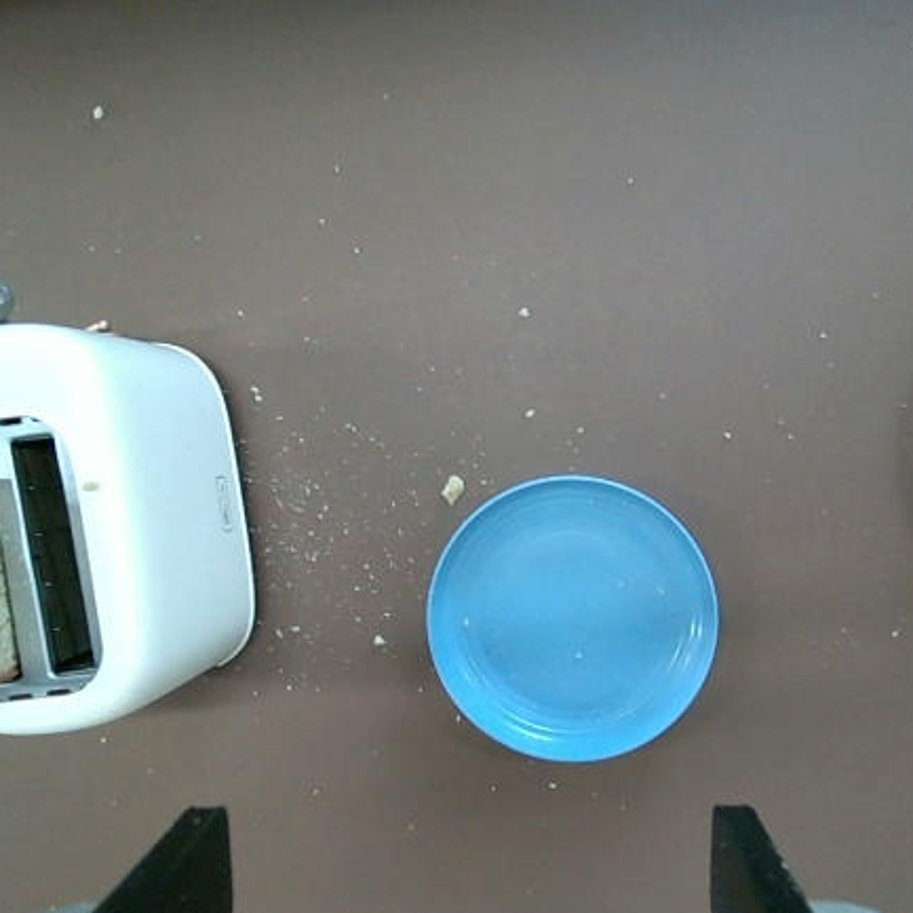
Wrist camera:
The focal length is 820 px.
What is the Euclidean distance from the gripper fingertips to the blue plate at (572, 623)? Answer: Looks like 41.1 cm.
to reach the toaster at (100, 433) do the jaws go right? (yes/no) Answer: No.
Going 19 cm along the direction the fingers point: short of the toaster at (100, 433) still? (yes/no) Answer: Yes.
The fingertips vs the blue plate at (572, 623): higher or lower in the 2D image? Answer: The fingertips are lower in the 2D image.
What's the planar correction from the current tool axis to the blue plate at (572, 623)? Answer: The gripper should go 4.2 cm to the right and 4.9 cm down.
